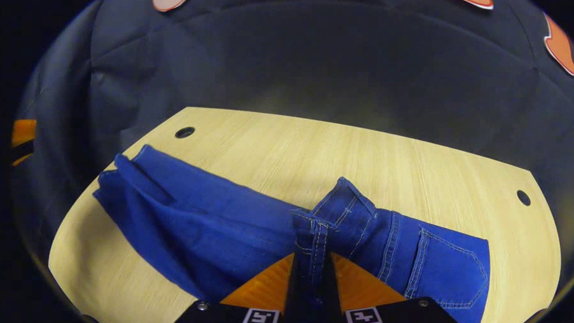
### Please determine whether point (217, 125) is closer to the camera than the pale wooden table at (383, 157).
no

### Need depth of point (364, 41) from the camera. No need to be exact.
approximately 12 inches

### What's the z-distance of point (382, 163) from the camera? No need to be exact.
approximately 15 inches

